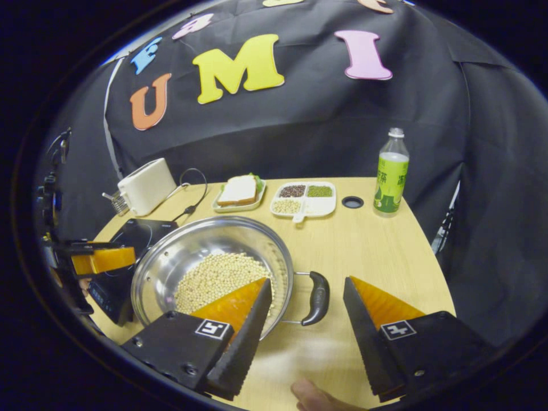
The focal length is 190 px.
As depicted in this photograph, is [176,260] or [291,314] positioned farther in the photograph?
[176,260]

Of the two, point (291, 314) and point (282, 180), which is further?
point (282, 180)

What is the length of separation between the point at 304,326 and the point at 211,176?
2.441 ft

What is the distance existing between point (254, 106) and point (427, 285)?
0.746 metres

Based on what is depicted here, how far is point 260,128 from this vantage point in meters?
0.624

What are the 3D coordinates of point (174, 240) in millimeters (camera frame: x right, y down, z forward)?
(-192, 72, 308)

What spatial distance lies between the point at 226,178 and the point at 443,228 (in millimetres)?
1099

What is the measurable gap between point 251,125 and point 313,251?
0.551 metres

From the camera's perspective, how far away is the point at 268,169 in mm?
718

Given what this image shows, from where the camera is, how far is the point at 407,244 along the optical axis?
26.7 centimetres

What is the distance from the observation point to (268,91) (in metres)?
0.535

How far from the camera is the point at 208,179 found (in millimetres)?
797

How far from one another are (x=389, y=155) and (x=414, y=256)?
0.703ft

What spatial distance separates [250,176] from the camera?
0.576 m

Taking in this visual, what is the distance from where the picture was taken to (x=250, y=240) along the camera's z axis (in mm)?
297

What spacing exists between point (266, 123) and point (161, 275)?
60.9cm

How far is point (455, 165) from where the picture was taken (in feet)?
1.477

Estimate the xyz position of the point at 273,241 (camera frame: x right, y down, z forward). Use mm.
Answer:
(-2, 57, 252)

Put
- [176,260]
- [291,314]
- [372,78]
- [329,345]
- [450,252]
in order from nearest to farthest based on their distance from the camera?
[329,345]
[291,314]
[176,260]
[372,78]
[450,252]

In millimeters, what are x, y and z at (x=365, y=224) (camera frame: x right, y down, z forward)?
(189, 44, 347)

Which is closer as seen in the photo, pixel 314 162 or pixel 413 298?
pixel 413 298

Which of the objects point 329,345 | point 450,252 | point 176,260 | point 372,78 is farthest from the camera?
point 450,252

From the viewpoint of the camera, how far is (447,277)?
0.526m
